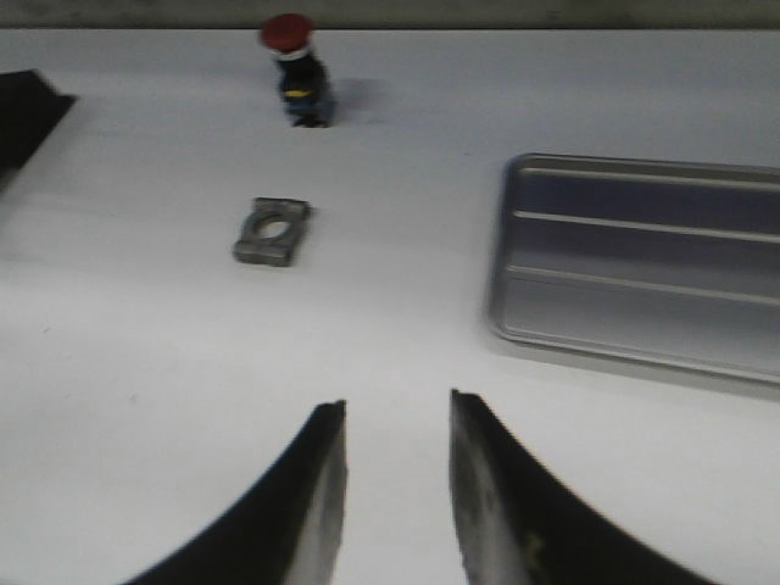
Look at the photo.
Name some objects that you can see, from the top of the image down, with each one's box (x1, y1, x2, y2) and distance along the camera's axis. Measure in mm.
- black bottle with red cap: [260, 13, 335, 128]; 437 mm
- black object: [275, 52, 335, 128]; 436 mm
- black object: [0, 69, 76, 172]; 496 mm
- gray metal tray: [489, 155, 780, 381]; 350 mm
- black object: [233, 197, 311, 267]; 400 mm

